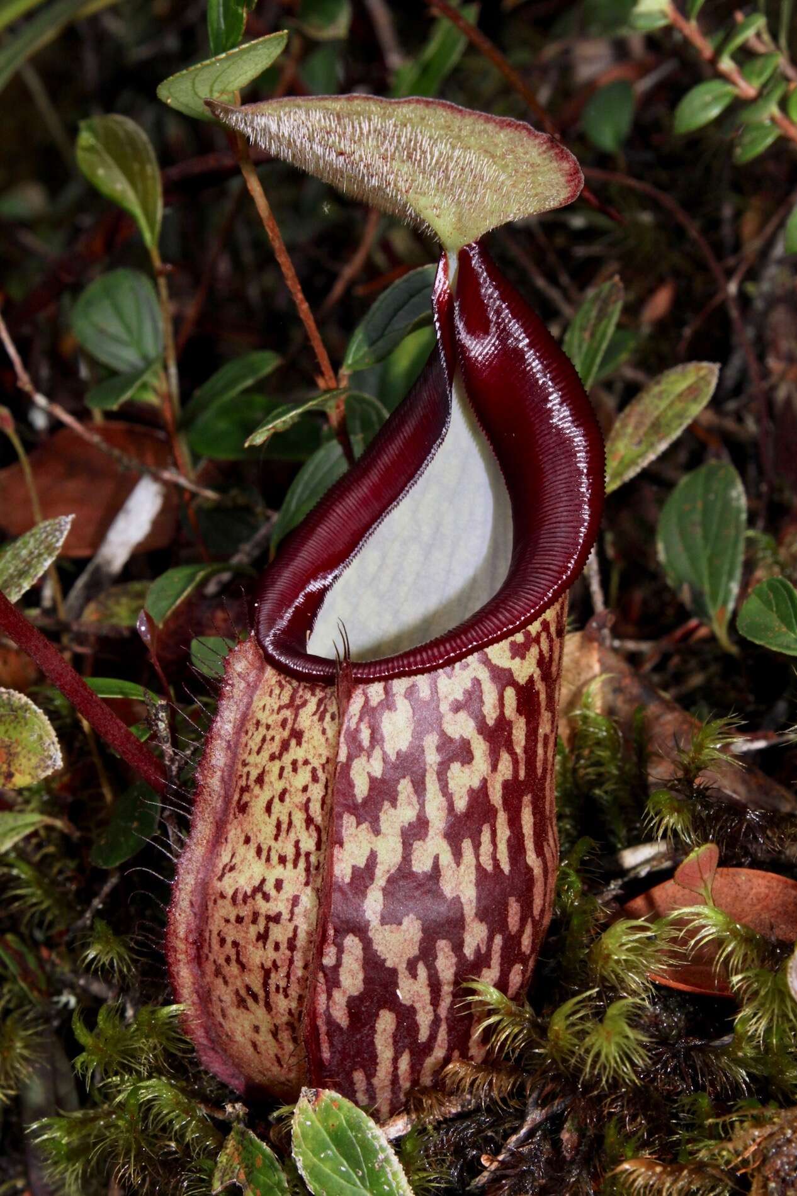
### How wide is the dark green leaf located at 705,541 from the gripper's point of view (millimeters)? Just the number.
17

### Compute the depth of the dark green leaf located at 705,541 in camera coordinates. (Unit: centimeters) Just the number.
31.2

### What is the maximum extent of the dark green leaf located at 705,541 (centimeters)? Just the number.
3.7

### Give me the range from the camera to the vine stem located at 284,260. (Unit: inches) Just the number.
10.2

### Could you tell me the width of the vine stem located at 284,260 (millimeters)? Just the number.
2

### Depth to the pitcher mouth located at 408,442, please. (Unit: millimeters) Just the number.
250

